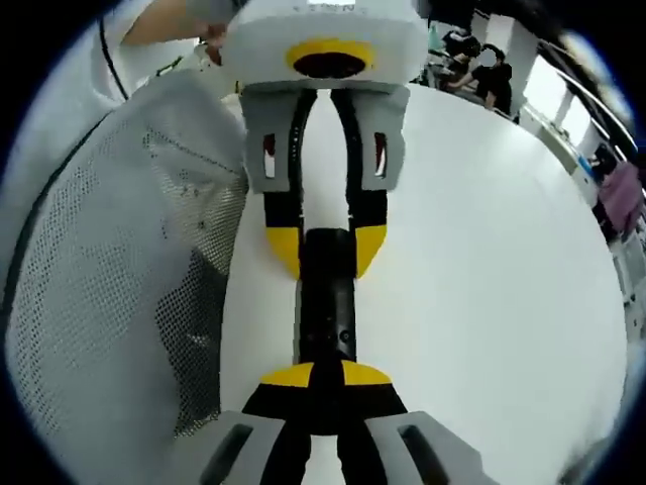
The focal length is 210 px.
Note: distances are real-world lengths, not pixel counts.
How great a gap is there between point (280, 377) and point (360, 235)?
10.1 centimetres

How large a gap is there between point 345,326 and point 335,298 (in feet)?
0.07

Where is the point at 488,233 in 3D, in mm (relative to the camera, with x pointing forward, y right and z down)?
(194, 191, -28)

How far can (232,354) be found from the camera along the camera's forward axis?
14.0 cm

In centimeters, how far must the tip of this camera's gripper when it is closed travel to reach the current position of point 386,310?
5.0

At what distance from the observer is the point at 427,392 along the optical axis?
0.13 m

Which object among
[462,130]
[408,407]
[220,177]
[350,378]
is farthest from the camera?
[462,130]

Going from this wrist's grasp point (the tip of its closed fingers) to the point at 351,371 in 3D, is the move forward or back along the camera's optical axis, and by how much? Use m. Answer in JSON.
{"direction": "back", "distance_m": 0.034}

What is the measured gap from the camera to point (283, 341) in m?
0.15

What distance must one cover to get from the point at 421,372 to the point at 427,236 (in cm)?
12.4

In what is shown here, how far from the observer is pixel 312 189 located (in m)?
0.22

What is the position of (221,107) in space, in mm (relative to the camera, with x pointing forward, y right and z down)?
(189, -124, -182)

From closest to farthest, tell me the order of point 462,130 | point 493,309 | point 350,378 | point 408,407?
point 350,378
point 408,407
point 493,309
point 462,130

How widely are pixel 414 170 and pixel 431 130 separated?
15.5 cm

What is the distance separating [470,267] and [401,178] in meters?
0.13

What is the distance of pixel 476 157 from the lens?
27.1 centimetres

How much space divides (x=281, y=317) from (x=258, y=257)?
0.06 meters

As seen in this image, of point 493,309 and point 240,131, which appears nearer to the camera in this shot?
point 493,309

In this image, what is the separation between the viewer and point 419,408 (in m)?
0.12

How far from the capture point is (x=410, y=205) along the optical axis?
20.8 centimetres

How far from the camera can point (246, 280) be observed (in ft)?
0.55

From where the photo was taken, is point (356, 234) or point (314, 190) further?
point (314, 190)

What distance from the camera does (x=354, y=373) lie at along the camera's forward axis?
0.09 metres

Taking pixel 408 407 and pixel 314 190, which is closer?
pixel 408 407

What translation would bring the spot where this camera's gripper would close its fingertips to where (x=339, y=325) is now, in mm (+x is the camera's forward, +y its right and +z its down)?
(18, 0, -7)

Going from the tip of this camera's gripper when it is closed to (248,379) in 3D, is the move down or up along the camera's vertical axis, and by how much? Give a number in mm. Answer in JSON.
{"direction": "down", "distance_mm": 34}

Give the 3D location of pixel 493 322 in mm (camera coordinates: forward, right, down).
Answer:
(147, 159, 61)
